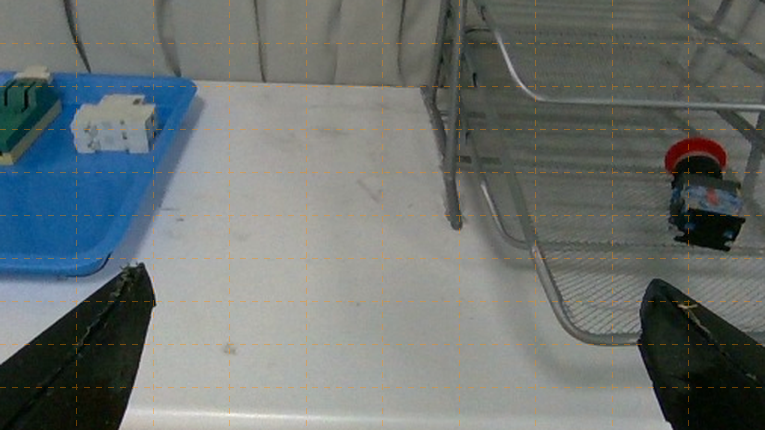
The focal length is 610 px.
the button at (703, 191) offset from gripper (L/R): 23.0 cm right
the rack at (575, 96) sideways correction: 15.8 cm right
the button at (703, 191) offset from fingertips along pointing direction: 24.0 cm
